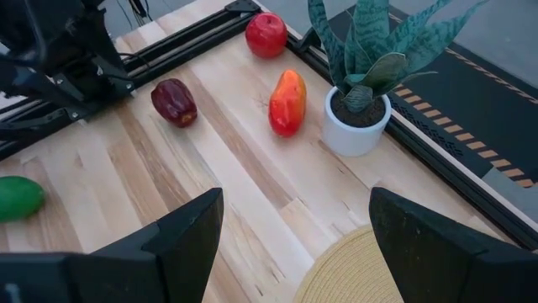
Left or right of the gripper: the potted plant located at (389, 67)?
right
How far does the hand have to reach forward to get level with the white pot located at (351, 141) in centimetres?
28.8 cm
tcp to the dark red apple located at (172, 100) along the approach axis, how far
Measure in centimetres.
36.1 cm
In the direction the gripper is pointing, how far off is the potted plant located at (389, 67) in centimetres?
17.2 cm
If you want to line up with the dark red apple located at (172, 100), is it a left or a right move?
left
Should the hand be moved left or right to match up with the white pot located at (351, 141)?
right
